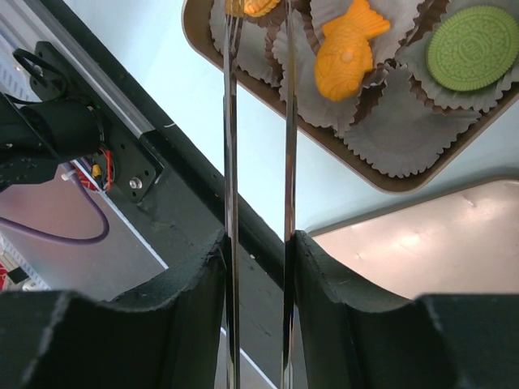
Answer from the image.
**Exercise: find the lateral displacement from the fingertips to the green embossed round near (x=473, y=49). (in millimeters) A rough figure will do.**
right: 118 millimetres

**gripper has to go left to reach the fish-shaped orange cookie near (x=345, y=58)? Yes or no?**
no

**Along the direction of approach, how far does the green embossed round near (x=473, y=49) lie ahead of the tips? (in millimeters) A rough figure will do.**
92 millimetres

**How far must you still advance to be level with the fish-shaped orange cookie near (x=345, y=58)? (in millimeters) A rough figure will do.**
106 millimetres

